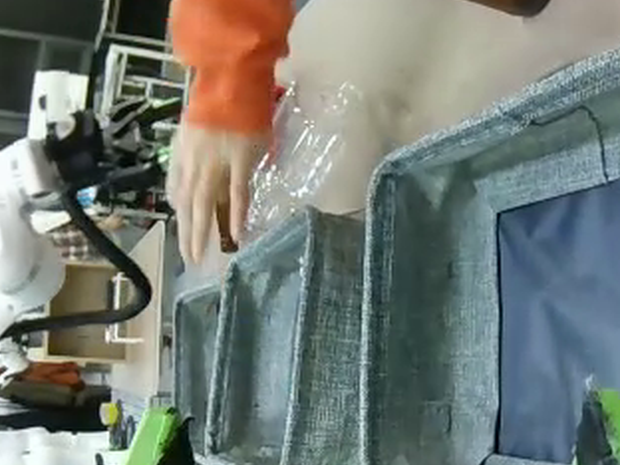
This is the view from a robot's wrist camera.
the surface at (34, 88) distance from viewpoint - 560 cm
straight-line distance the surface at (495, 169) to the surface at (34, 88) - 579 cm
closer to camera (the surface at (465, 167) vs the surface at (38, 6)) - the surface at (465, 167)
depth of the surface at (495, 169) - 45 cm
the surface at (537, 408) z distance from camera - 41 cm
